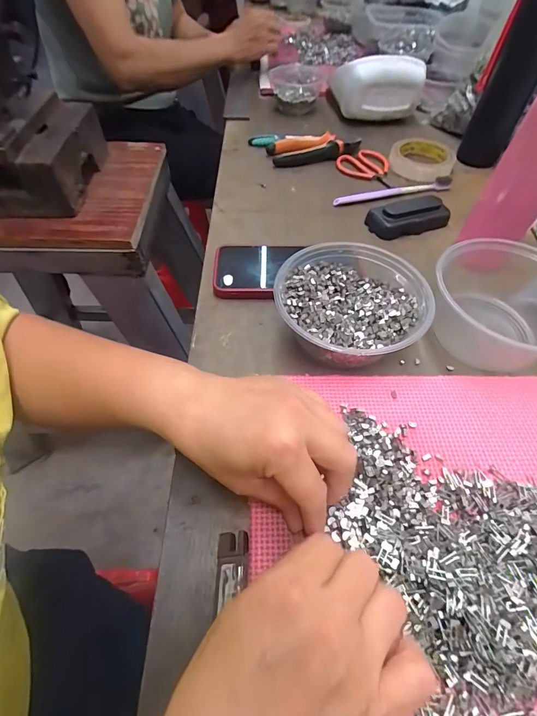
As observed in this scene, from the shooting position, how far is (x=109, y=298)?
587 millimetres

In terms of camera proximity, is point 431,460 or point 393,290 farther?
point 393,290

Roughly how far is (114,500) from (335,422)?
0.908 metres

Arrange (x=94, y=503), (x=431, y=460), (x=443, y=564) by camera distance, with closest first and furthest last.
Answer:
(x=443, y=564) < (x=431, y=460) < (x=94, y=503)

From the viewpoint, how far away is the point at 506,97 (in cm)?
51.4

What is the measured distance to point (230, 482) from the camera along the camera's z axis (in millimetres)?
209

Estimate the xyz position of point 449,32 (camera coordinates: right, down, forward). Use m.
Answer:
(0.390, -0.699, 0.740)

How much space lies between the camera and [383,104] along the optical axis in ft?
2.018

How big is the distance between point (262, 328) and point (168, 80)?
68.9 cm

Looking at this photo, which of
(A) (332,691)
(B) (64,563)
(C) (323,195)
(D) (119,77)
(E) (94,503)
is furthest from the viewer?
(E) (94,503)

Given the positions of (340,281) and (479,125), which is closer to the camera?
(340,281)

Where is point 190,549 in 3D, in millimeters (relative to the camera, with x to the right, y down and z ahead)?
(-55, 133, 240)

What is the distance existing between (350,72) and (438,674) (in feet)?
2.589

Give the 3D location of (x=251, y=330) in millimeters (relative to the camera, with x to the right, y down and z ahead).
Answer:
(-18, -28, 353)

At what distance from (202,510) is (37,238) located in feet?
1.498

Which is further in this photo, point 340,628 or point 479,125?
point 479,125

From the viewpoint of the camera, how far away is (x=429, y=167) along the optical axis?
0.512 m

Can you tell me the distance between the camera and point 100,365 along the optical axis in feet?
0.813

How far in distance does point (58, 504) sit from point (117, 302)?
24.74 inches

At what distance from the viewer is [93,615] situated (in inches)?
14.09

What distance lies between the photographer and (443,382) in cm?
30.6

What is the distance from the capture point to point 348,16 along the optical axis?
976 mm

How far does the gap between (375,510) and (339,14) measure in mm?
1308
